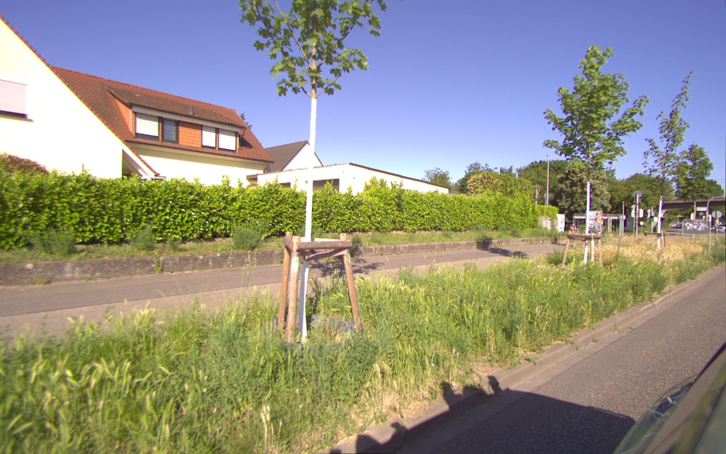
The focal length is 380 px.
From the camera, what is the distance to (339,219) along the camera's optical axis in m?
12.7

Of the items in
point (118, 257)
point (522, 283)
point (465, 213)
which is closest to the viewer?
point (522, 283)

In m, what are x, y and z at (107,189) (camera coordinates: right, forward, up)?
(-5.21, 7.80, 0.66)

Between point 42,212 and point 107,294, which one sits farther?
point 42,212

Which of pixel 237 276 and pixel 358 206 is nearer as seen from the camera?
pixel 237 276

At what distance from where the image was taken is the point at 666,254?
1159cm

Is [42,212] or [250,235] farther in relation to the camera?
[250,235]

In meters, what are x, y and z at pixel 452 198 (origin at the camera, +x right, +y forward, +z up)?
(4.49, 17.91, 1.09)

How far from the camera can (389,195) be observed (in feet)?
47.2

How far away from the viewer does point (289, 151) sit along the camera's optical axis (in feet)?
145

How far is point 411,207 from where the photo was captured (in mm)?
15610

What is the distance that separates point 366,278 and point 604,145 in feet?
22.2

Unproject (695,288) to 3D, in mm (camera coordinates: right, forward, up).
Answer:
(8202, 9111, -1538)

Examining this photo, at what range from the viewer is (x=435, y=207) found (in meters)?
16.8

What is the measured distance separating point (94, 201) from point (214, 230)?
2714 millimetres

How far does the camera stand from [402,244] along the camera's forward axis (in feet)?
41.8

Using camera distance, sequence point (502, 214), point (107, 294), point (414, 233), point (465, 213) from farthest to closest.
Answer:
point (502, 214) > point (465, 213) > point (414, 233) > point (107, 294)

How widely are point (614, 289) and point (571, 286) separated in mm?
993

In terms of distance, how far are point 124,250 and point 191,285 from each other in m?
2.15

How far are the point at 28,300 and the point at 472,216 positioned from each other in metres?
17.5

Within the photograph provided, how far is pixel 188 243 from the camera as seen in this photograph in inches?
332

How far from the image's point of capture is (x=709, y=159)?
21.1 metres

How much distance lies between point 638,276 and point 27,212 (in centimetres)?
1168
